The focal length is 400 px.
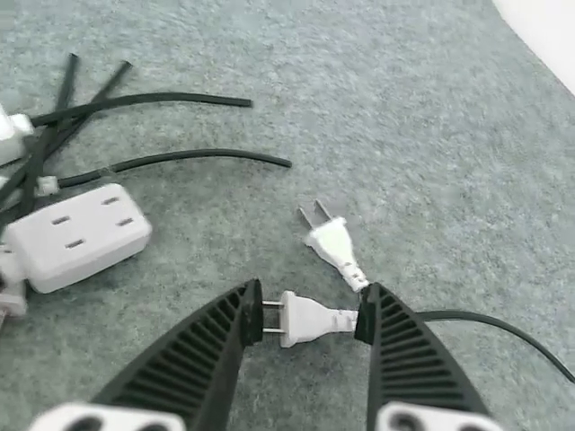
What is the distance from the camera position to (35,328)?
0.544ft

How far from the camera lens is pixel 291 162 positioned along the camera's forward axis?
0.256m

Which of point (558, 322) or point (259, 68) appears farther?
point (259, 68)

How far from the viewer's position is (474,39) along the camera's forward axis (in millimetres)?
428

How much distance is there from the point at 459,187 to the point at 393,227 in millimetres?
73

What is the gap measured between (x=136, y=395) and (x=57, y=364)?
0.107m

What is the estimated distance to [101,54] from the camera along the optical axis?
26.5cm

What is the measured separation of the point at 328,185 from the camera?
0.833 ft

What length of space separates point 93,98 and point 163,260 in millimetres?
115

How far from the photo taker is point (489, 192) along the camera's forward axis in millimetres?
293

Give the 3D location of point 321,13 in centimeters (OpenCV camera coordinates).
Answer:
(2.2, -18.5, 37.1)

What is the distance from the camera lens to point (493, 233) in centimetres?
27.0

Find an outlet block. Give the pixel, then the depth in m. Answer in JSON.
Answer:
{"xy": [76, 235], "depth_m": 0.172}

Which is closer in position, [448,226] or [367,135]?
[448,226]

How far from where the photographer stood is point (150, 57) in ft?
0.905

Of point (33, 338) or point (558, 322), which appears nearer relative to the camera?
point (33, 338)

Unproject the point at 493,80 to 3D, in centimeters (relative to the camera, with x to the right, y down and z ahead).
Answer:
(18.8, -13.0, 38.8)

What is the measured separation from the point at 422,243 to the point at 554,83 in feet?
0.993
